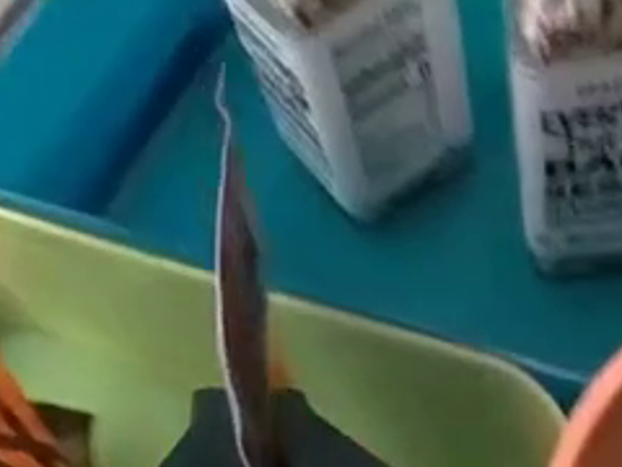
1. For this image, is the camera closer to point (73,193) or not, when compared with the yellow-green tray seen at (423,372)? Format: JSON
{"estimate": false}
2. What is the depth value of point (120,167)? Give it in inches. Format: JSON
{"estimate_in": 11.0}
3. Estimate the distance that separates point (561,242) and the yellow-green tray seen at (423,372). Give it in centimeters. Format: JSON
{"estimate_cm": 7.7}
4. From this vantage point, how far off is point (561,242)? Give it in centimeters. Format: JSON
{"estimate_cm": 21.5}
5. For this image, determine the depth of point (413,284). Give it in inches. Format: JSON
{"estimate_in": 9.4}
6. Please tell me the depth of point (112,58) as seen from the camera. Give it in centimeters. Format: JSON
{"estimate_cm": 26.5}
